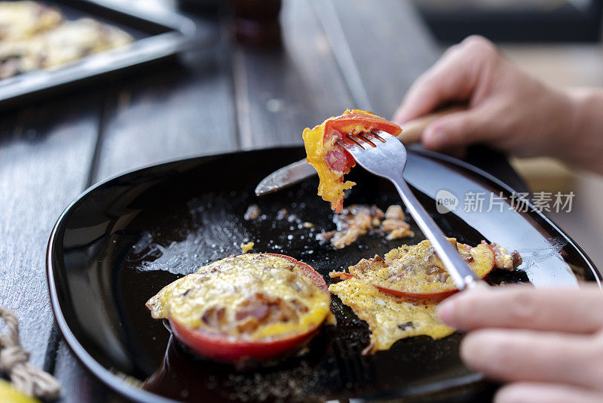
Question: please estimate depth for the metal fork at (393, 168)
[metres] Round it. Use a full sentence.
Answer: The camera sees the metal fork at (393, 168) at a depth of 0.44 m.

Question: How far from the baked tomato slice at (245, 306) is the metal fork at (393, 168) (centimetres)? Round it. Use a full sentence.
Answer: The distance separating the metal fork at (393, 168) and the baked tomato slice at (245, 306) is roughly 11 cm.

